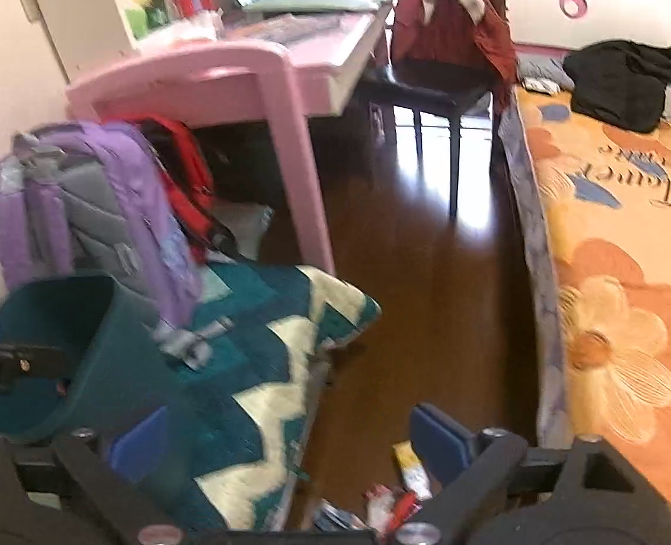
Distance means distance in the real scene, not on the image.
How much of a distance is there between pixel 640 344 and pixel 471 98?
0.953 metres

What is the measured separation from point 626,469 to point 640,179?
3.734ft

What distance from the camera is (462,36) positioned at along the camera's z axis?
4.545ft

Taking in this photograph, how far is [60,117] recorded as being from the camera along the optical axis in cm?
76.3

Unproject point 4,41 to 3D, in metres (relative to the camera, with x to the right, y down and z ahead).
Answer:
(-0.618, -0.473, 0.578)

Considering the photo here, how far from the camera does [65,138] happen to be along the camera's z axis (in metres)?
0.537

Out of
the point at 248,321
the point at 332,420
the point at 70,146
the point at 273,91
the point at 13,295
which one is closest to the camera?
the point at 13,295

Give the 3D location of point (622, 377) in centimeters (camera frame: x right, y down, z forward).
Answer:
(44.1, 14.6, 54.9)

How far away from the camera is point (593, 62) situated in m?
1.201

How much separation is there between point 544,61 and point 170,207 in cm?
136.5

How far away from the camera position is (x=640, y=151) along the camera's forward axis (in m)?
0.998

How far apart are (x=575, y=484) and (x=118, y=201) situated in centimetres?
63.8

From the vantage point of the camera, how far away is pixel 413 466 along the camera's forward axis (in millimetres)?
845

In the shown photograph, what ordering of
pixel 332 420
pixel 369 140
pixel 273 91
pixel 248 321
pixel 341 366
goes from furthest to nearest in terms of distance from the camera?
pixel 369 140 > pixel 341 366 > pixel 332 420 > pixel 248 321 > pixel 273 91

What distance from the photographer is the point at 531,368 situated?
1036 millimetres

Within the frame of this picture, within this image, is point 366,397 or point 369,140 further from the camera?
point 369,140

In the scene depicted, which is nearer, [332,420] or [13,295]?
[13,295]

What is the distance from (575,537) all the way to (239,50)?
0.734 m

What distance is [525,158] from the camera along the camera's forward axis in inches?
43.07

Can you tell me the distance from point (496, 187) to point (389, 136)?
56.3cm

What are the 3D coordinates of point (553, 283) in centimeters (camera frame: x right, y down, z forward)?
(42.1, 1.5, 77.0)

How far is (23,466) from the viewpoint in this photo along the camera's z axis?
6.7 centimetres

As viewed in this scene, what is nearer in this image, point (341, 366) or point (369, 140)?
point (341, 366)
